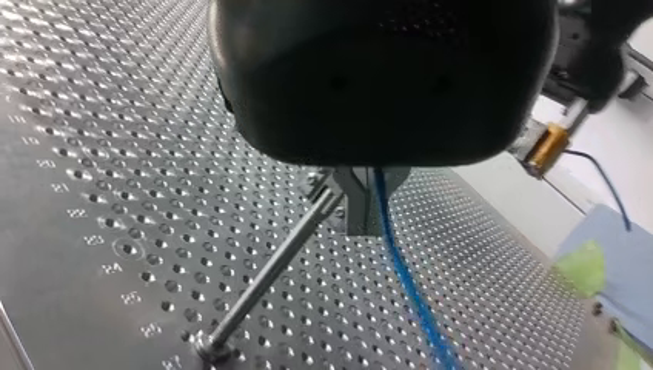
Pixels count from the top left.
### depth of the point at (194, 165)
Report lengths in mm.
357 mm.

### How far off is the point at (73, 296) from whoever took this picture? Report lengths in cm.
Approximately 21.7 cm.

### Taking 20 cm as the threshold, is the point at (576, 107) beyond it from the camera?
yes

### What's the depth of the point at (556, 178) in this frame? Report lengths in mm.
Its depth is about 1217 mm.

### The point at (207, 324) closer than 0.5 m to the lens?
yes

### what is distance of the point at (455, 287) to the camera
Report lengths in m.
Looks like 0.462 m.

